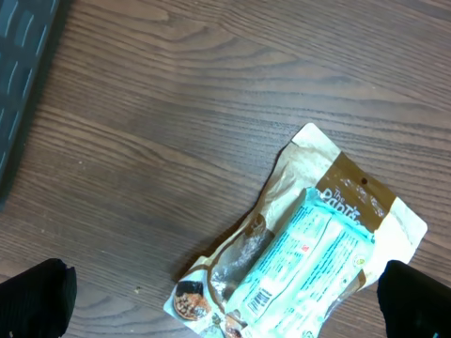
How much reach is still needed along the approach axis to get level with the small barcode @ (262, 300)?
11.0 centimetres
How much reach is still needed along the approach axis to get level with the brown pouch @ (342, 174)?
18.5 centimetres
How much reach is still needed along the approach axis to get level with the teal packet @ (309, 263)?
12.2 centimetres
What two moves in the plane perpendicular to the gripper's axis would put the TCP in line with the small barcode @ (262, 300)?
right 3.9 centimetres, then down 13.8 centimetres
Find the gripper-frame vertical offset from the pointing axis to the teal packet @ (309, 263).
down 10.8 centimetres
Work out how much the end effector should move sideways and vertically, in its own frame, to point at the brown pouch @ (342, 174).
right 11.9 centimetres, then down 5.7 centimetres
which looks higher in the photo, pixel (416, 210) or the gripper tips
pixel (416, 210)
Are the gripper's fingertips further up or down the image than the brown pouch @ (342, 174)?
down
